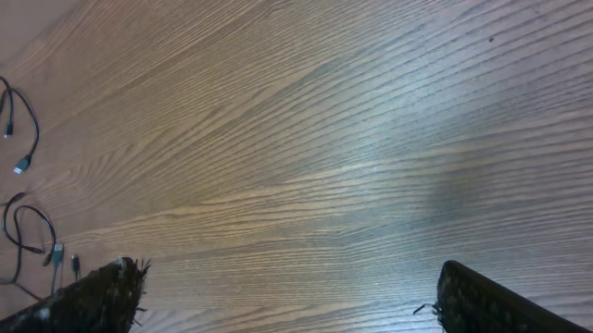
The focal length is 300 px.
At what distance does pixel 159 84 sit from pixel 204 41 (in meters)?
0.102

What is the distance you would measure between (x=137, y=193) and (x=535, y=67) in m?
0.543

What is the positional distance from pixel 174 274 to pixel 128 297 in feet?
1.445

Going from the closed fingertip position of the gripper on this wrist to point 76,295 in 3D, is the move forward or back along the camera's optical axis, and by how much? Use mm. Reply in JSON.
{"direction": "back", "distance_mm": 26}

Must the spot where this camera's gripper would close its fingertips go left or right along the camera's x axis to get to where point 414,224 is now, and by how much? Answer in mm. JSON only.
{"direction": "right", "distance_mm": 130}

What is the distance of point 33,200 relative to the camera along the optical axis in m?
0.628

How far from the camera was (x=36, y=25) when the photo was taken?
555 millimetres

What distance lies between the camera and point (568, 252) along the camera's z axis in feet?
0.890

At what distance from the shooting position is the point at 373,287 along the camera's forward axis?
0.350 meters

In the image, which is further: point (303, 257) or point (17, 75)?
point (17, 75)

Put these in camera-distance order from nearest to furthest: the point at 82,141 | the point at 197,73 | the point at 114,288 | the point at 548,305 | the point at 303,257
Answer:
1. the point at 114,288
2. the point at 548,305
3. the point at 303,257
4. the point at 197,73
5. the point at 82,141

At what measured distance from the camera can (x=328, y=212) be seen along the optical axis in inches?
14.24

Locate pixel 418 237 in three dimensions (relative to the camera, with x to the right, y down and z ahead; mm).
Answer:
(134, 78, 323)

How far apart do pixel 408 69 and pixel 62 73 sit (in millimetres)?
590

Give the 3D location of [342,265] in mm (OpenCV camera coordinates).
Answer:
(59, 121, 362)

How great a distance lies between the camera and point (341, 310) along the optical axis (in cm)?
37.0

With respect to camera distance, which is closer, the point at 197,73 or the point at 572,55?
the point at 572,55

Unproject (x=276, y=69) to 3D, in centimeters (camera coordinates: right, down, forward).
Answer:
(-2.1, -11.7, 36.8)

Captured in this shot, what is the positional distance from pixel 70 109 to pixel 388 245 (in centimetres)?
58.5

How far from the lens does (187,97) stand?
1.407ft

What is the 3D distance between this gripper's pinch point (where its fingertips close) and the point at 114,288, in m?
0.051

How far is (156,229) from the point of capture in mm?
487

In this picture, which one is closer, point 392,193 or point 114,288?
point 114,288

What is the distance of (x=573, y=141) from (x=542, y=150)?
0.022 metres

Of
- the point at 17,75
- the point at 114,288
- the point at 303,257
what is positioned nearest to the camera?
the point at 114,288

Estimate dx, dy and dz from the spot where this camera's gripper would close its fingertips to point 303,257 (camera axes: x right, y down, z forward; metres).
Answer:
(0.012, 0.083, 0.289)

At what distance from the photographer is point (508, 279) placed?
0.293 m
